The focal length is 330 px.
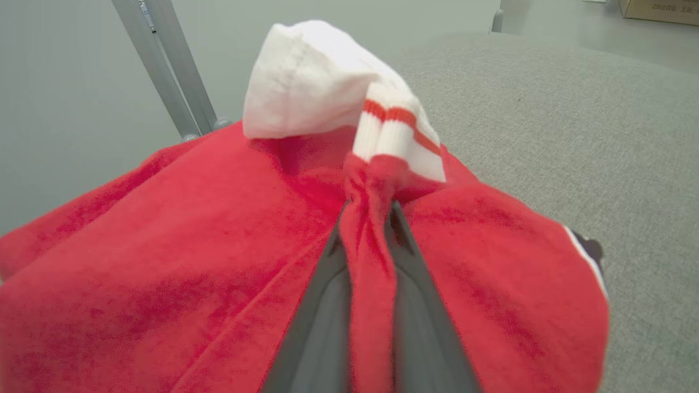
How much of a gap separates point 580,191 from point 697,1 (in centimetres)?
194.7

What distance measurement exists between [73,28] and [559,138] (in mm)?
608

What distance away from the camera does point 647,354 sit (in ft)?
0.501

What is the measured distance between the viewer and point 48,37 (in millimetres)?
412

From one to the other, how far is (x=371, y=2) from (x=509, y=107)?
0.573 metres

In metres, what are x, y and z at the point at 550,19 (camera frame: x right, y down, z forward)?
(1.021, -0.898, 1.566)

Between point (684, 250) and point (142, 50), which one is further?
point (142, 50)

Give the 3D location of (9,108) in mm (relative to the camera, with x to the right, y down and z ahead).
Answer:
(-456, -118, 417)

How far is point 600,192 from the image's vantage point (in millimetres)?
230

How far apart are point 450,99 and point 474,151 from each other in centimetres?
10.2

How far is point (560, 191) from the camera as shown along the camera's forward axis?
232 millimetres

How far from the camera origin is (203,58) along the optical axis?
563 mm

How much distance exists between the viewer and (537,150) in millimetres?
269

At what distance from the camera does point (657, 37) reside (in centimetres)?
131.8

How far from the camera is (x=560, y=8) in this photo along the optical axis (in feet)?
5.528

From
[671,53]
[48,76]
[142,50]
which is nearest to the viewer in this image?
[48,76]

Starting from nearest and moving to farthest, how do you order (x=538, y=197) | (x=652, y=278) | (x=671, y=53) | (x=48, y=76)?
(x=652, y=278) < (x=538, y=197) < (x=48, y=76) < (x=671, y=53)

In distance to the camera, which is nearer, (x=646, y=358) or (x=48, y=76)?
(x=646, y=358)

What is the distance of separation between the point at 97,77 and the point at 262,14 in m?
0.294

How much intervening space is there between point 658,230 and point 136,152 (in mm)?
679

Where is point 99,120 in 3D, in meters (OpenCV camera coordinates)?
(-0.387, -0.118, 0.496)

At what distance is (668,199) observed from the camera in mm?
224

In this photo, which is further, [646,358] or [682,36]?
[682,36]
